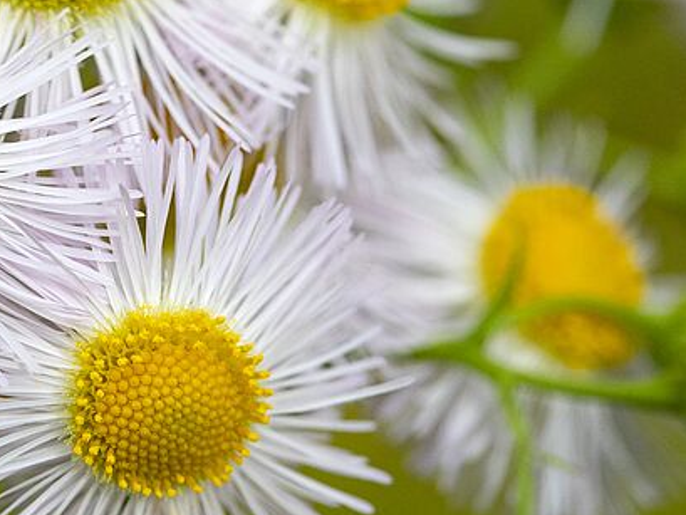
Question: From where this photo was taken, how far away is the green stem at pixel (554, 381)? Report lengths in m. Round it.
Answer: 0.09 m.

